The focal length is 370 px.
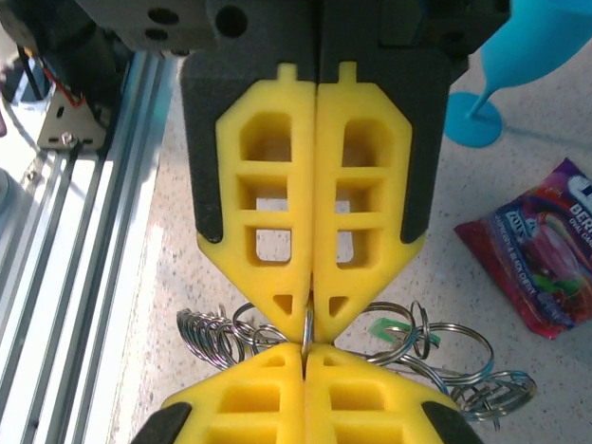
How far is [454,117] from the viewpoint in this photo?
0.412 m

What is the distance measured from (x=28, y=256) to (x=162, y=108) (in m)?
0.200

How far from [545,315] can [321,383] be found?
0.333 m

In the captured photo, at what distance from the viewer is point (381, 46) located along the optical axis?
0.234 feet

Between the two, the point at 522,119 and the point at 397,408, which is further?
the point at 522,119

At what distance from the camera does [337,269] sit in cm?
8.4

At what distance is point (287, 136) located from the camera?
8.0 cm

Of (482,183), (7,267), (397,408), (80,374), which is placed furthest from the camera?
(482,183)

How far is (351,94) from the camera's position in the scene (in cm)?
7.3

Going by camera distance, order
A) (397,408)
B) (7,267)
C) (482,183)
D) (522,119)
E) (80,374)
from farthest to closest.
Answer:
1. (522,119)
2. (482,183)
3. (7,267)
4. (80,374)
5. (397,408)

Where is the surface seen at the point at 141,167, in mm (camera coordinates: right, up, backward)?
(-160, 56, -385)

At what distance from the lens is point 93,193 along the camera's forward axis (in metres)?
0.370

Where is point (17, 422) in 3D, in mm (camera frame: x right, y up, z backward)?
(-220, -159, -292)

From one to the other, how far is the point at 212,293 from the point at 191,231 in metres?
0.064

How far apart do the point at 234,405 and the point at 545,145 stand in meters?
0.457

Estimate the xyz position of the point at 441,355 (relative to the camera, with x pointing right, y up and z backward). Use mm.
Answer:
(127, -116, -320)

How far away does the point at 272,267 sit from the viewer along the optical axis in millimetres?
83

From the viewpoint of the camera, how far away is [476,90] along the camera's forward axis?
43.4cm

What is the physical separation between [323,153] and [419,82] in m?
0.023

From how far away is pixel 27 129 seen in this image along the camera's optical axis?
0.394 meters

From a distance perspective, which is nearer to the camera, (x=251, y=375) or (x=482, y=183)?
(x=251, y=375)

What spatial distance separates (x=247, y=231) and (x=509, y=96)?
0.462 m
